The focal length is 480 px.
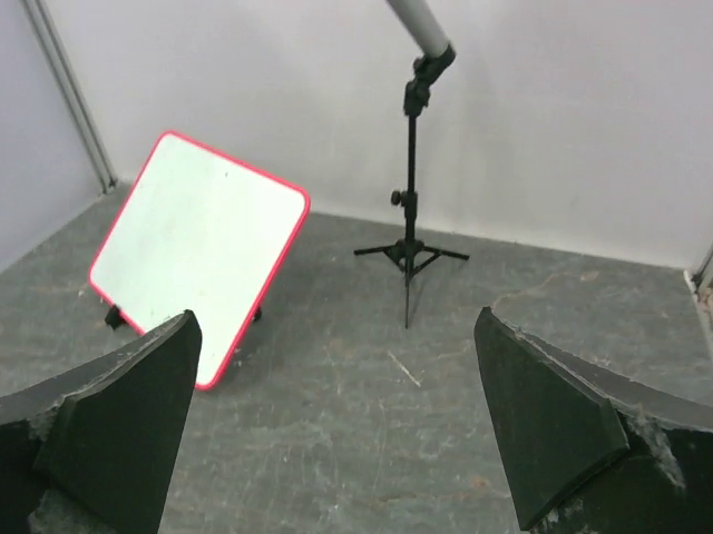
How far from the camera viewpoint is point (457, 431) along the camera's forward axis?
21.95 inches

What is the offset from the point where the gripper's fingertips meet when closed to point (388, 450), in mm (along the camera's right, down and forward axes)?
(41, 189, 393)

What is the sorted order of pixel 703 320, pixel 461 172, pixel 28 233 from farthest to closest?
pixel 28 233
pixel 461 172
pixel 703 320

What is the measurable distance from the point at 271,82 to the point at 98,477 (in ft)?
2.71

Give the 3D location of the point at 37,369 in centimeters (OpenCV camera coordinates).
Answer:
(-44.4, 14.3, 65.2)

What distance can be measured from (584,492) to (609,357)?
62.3 cm

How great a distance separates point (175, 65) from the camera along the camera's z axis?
0.86 meters

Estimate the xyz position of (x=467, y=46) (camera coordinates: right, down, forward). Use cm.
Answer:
(15.7, -31.4, 68.7)

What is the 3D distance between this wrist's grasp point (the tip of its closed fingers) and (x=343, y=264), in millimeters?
648

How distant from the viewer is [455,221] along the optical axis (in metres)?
0.87

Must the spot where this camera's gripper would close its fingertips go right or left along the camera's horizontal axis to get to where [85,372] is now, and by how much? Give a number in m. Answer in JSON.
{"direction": "left", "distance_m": 0.049}

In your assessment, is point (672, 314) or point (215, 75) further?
point (215, 75)

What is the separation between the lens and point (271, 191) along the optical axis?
24.02 inches

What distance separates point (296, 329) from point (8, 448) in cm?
63.3

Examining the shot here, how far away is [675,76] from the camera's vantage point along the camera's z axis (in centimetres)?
62.7

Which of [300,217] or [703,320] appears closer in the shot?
[300,217]

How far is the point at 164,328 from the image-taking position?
12.5cm

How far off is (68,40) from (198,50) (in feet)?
0.98

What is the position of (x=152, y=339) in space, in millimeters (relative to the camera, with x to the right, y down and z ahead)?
(-50, 18, 116)

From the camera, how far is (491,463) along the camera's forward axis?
52.6 centimetres

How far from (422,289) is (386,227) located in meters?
0.17

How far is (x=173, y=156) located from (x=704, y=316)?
804 millimetres

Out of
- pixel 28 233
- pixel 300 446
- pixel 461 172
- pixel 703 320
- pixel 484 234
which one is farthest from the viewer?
pixel 28 233

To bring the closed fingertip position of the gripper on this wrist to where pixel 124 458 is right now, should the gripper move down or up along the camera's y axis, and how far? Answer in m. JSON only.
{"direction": "down", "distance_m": 0.022}

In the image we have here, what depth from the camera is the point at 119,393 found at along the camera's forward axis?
0.09 meters

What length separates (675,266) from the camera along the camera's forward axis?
773mm
